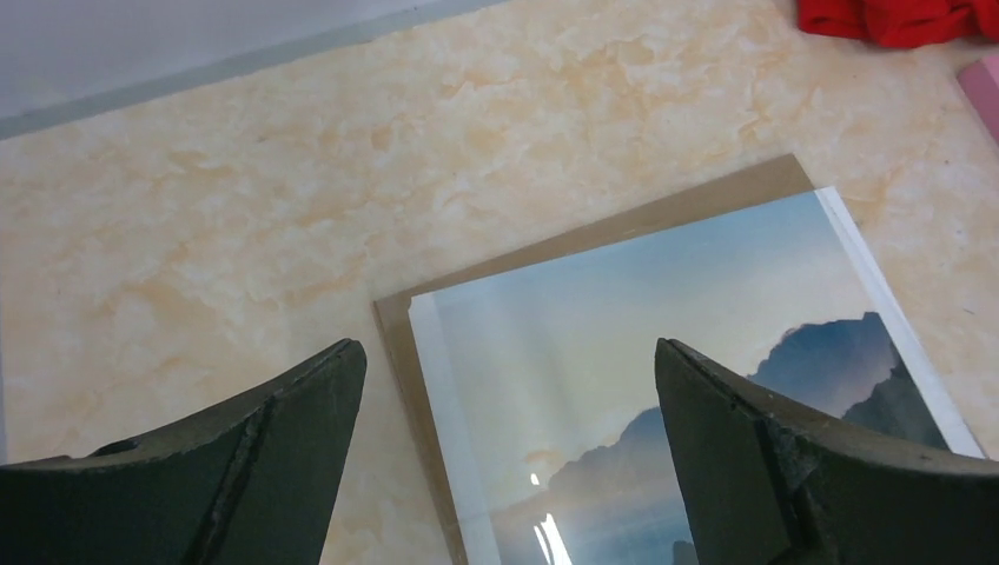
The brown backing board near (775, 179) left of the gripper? No.
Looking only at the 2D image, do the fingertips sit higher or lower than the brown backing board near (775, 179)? Lower.
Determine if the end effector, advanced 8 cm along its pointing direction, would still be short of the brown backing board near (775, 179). Yes.
